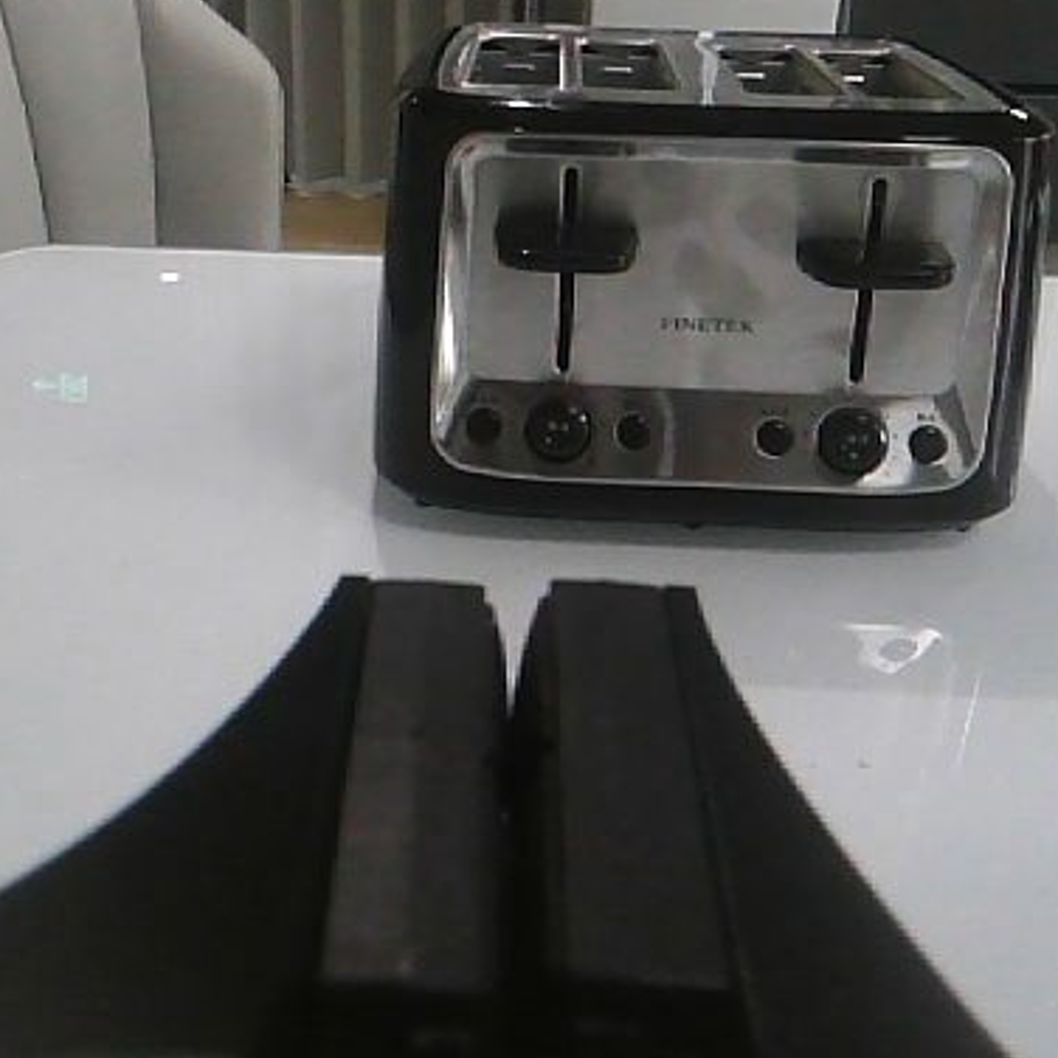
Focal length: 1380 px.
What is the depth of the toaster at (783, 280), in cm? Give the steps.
Physical span ≈ 25.1 cm
Endpoints: (385, 259), (1037, 294)
Span in pixels = √((1037 − 385)² + (294 − 259)²) = 653 px
Depth = focal length × physical span / span in pixels = 1380 × 25.1 / 653 = 53.0 cm
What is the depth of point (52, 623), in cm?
49.3
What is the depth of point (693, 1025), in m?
0.070
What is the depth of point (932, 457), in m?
0.545
